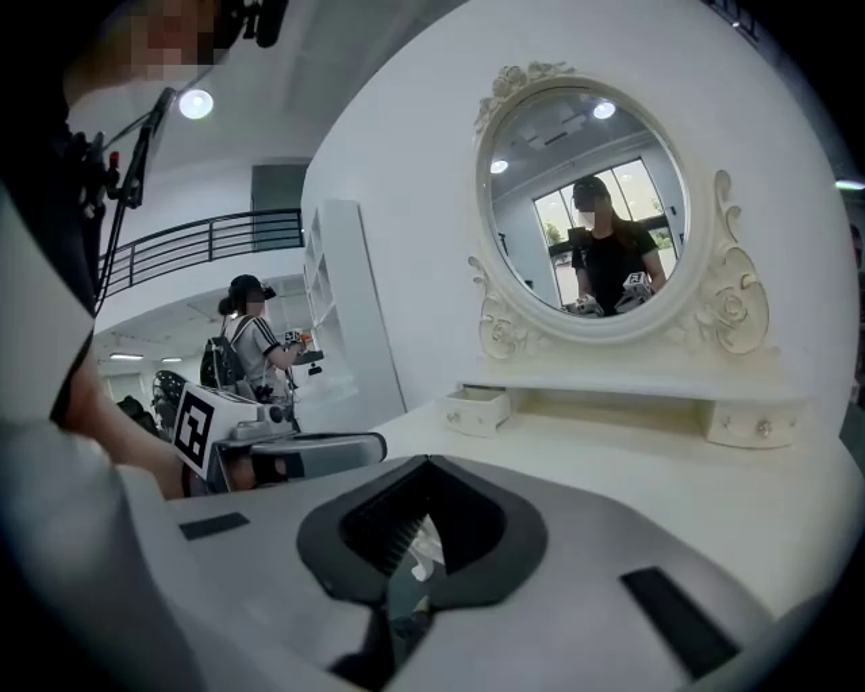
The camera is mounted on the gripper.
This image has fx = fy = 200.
Does the small drawer at column 476, row 411 measure less than 7 cm from side to side? (Y/N) -> N
depth of the small drawer at column 476, row 411
Give it in cm. -> Approx. 41.2 cm
